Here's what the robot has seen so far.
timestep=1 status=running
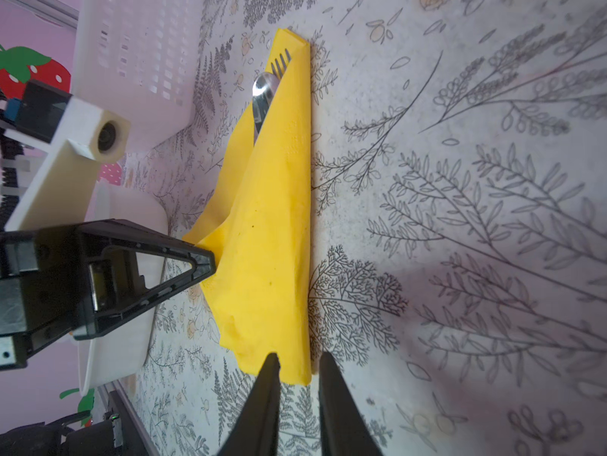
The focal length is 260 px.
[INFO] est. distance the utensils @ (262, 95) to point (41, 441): 47.7 centimetres.
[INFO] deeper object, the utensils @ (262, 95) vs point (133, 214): Point (133, 214).
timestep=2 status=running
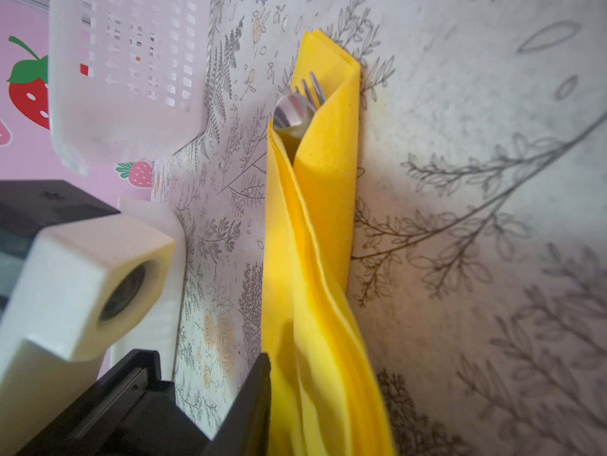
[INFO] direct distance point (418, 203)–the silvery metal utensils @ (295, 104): 5.8 centimetres.
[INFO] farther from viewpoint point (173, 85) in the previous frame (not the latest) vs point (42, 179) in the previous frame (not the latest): Point (173, 85) in the previous frame (not the latest).
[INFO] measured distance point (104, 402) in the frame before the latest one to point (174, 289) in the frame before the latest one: 51.9 centimetres.
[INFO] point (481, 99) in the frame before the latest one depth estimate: 9.3 centimetres.
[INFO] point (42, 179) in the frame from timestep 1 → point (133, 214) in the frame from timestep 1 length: 15.1 centimetres.
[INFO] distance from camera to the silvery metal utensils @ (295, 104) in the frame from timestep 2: 9.9 centimetres.
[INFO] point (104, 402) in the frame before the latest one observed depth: 49.5 centimetres.
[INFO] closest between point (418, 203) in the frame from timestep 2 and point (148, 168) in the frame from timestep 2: Point (418, 203) in the frame from timestep 2.
